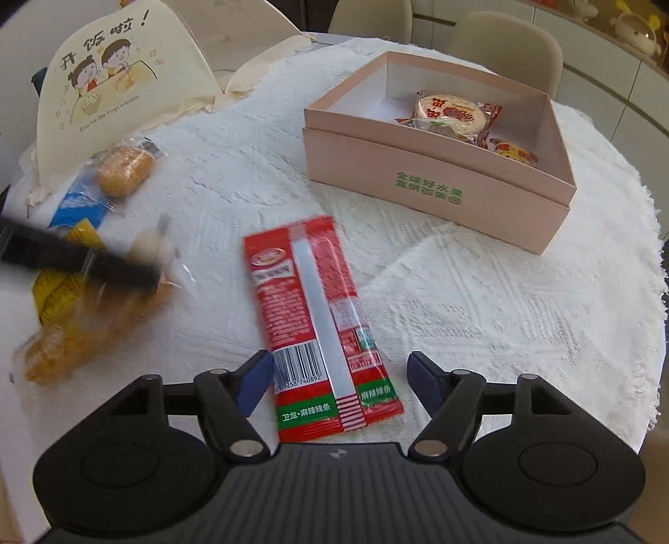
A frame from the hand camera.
Prompt: Quick check: how far is the pink box near [435, 183] from the surface at [293, 136] (metres)? Tell me briefly.
Response: Estimated: 0.168 meters.

Prompt: Quick check: how far is the red pouch near [318, 324] from the surface at [252, 44] (metres)? Tell me briefly.
Response: Estimated: 0.805 meters.

Prompt: Quick check: how far is the surface at [373, 345] from the surface at [409, 255] (metres)? Tell me briefly.
Response: Estimated: 0.069 meters.

Prompt: Quick check: how far is the surface at [233, 155] from the surface at [543, 374] (metres)? Tell me briefly.
Response: Estimated: 0.319 meters.

Prompt: Is the pink box near [435, 183] at less than 0.3 meters from the camera? True or false?
Response: true

